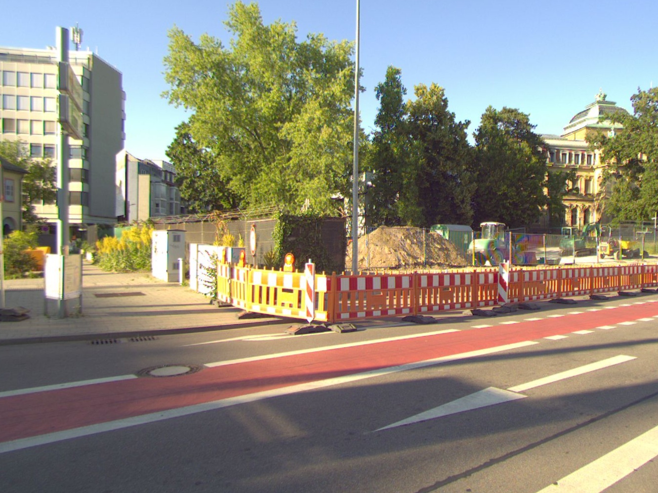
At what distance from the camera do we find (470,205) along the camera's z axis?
48.7 metres

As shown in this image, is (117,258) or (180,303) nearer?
(180,303)

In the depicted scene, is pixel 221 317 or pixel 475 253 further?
pixel 475 253

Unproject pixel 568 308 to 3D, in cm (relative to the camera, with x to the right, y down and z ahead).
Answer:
(647, 161, 1267)

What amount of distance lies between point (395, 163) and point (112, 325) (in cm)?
4003

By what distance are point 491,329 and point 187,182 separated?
4495 cm

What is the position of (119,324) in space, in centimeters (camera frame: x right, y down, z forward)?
(-399, 144, 986)

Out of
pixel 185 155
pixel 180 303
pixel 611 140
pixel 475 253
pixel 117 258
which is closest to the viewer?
pixel 180 303

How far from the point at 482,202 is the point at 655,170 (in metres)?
27.1

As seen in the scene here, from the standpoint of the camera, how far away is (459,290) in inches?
637

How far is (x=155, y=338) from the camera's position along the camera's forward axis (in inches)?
351

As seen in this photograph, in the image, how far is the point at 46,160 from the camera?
63469mm

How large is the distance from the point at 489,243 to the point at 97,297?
21964mm

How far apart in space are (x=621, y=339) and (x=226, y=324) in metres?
7.40

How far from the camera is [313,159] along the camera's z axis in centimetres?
3831

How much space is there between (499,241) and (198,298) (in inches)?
827

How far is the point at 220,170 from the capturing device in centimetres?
4350

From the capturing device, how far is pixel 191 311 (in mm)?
11352

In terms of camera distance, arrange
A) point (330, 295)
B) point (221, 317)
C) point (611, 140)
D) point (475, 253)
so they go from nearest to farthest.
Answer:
1. point (221, 317)
2. point (330, 295)
3. point (475, 253)
4. point (611, 140)

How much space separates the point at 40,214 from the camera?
74.4m

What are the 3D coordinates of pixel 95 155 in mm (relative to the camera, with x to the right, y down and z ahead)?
(-34696, -13116, 77490)

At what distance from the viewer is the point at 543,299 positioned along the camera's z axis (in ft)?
49.2
